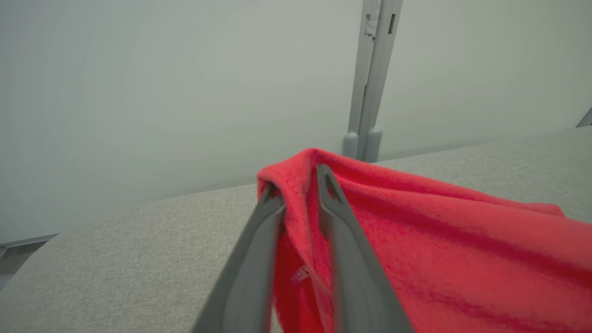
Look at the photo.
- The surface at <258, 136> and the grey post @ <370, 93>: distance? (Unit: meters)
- roughly 0.273 m
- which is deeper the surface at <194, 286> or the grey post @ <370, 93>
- the grey post @ <370, 93>
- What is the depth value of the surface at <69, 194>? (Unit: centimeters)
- roughly 49.8 cm
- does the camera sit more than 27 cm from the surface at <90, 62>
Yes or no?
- yes
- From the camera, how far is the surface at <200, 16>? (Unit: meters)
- roughly 0.355 m
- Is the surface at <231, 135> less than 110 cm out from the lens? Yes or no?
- yes
